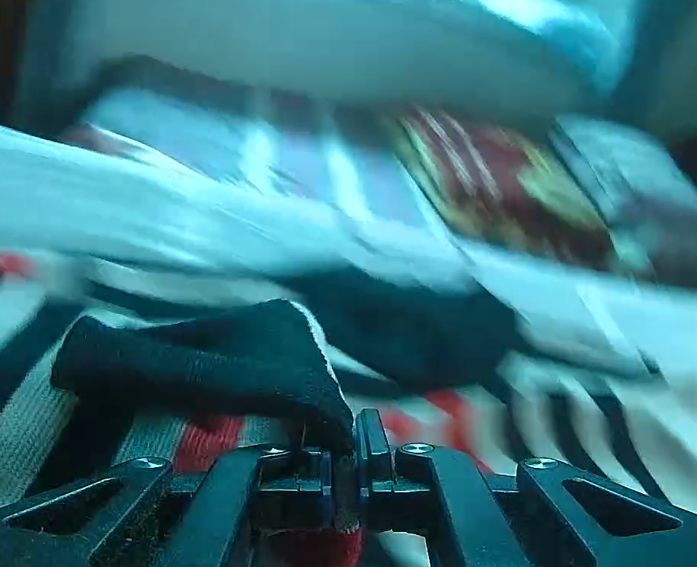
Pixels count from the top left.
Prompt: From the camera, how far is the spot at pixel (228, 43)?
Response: Roughly 163.1 centimeters.

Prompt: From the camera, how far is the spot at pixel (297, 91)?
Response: Roughly 175.8 centimeters.

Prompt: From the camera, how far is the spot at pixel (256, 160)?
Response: Roughly 123.0 centimeters.

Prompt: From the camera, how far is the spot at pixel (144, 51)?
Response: Roughly 158.1 centimeters.

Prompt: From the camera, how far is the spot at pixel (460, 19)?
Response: Roughly 173.4 centimeters.

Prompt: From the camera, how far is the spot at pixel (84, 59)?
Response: Roughly 149.9 centimeters.

